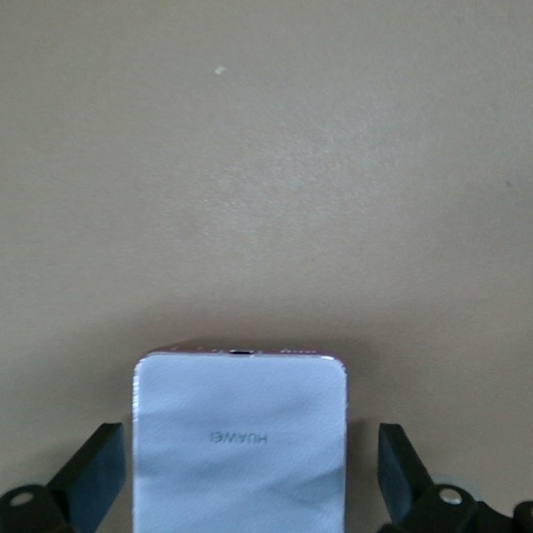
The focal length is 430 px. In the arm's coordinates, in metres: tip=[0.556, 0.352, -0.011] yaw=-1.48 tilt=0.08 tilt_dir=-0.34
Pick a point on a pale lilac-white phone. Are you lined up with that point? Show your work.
Pale lilac-white phone: at (241, 445)
Spot straight below the gripper: (251, 434)
Gap right in the image ≈ -0.003 m
Gap up in the image ≈ 0.004 m
Image right, in the arm's axes = (cos(yaw), sin(yaw)) = (cos(-1.48), sin(-1.48)) = (0.091, -0.996)
Image up, in the arm's axes = (-sin(yaw), cos(yaw)) = (0.996, 0.091)
Move = gap right · image right + gap up · image up = -0.003 · (0.091, -0.996) + 0.004 · (0.996, 0.091) = (0.004, 0.003) m
Target = tip + move = (0.556, 0.352) + (0.004, 0.003) = (0.560, 0.355) m
Length of the move = √(0.004² + 0.003²) = 0.005 m
Lined up (within 0.02 m)? 0.005 < 0.02, so yes
